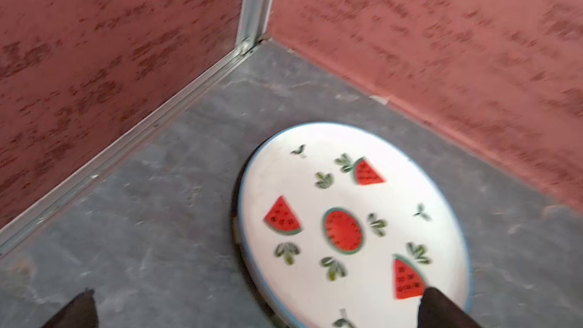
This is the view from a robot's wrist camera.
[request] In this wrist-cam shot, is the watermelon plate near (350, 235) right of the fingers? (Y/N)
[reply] Y
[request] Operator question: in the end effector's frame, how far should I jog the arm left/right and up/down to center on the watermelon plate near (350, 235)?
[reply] 8.5cm to the right, 12.6cm down
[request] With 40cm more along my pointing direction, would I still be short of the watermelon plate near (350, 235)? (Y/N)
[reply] N
